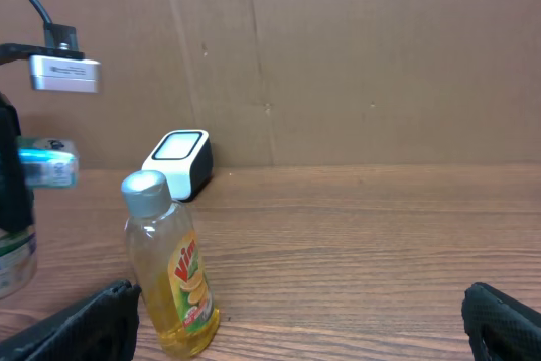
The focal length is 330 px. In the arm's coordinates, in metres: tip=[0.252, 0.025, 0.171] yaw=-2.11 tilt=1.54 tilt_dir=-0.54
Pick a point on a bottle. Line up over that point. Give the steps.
Bottle: at (164, 254)
Going straight down, the gripper lands: below the image
Error right in the image: about -0.117 m
Error up in the image: about 0.125 m
Image right, in the arm's axes = (cos(yaw), sin(yaw)) = (cos(-2.11), sin(-2.11)) = (-0.513, -0.858)
Image up, in the arm's axes = (-sin(yaw), cos(yaw)) = (0.858, -0.513)
Move = error right * image right + error up * image up = -0.117 * (-0.513, -0.858) + 0.125 * (0.858, -0.513) = (0.167, 0.036) m
New position = tip + move = (0.252, 0.025) + (0.167, 0.036) = (0.419, 0.061) m
Length of the move = sqrt(0.167^2 + 0.036^2) = 0.171 m
Lined up to begin with (within 0.02 m)? 0.171 >= 0.02, so no
